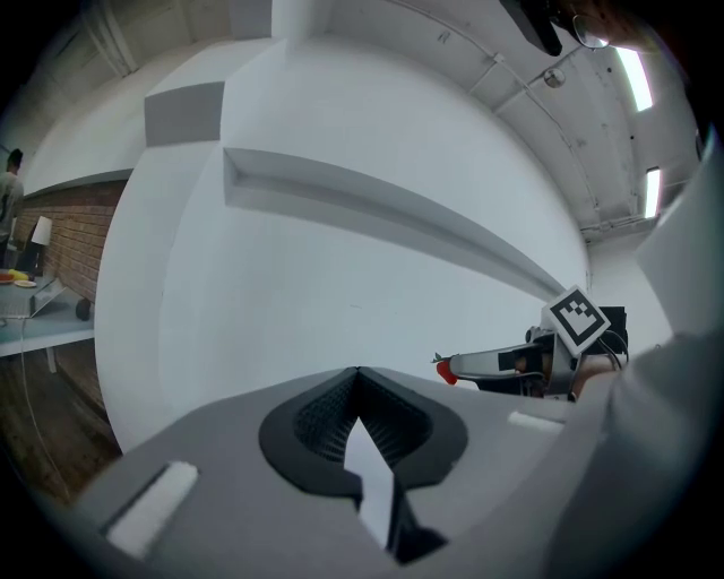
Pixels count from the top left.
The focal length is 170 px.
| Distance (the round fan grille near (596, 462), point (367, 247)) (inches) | not in the image |
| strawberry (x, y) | (446, 371) |
